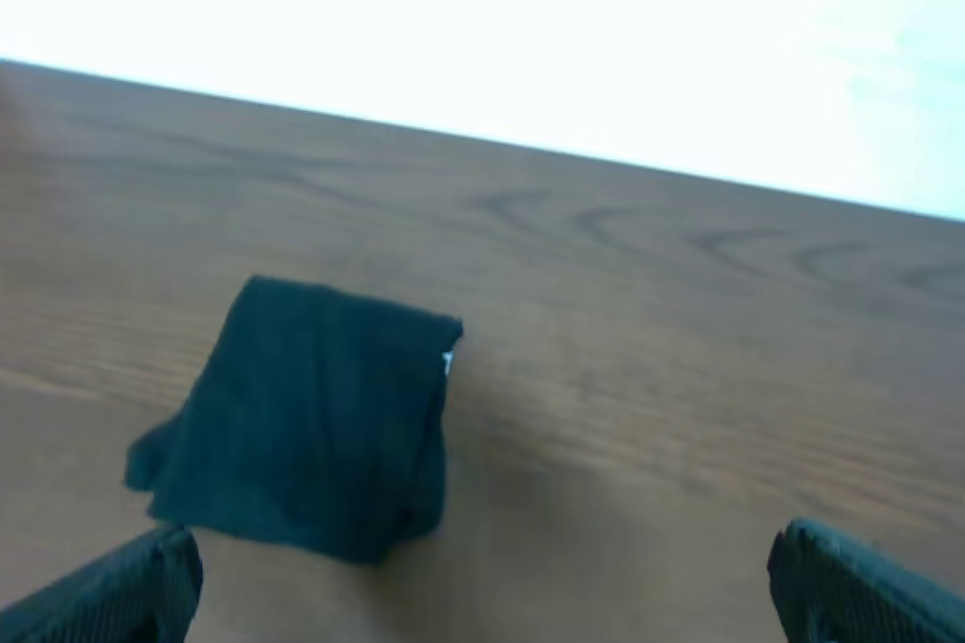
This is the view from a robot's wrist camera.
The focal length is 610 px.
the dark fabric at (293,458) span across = 153 mm
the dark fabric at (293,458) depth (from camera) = 351 mm
